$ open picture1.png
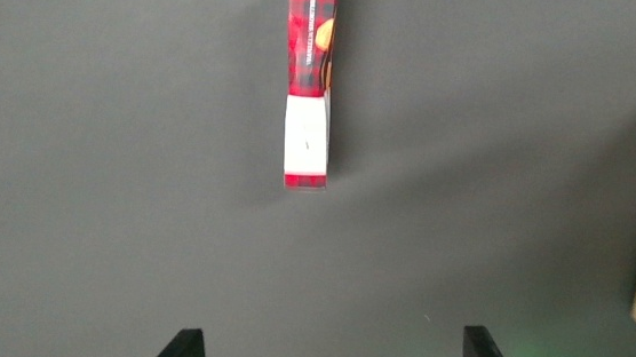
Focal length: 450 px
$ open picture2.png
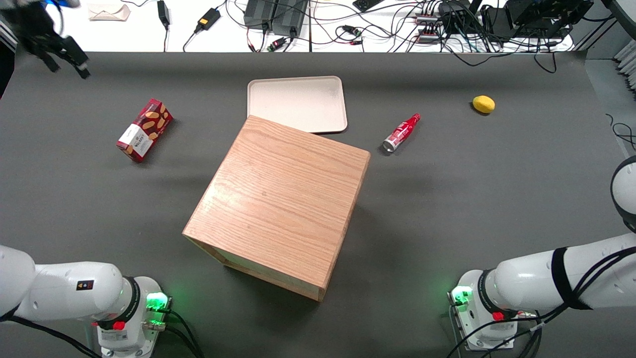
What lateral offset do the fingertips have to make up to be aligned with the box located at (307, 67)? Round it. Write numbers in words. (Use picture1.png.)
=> Four centimetres left.
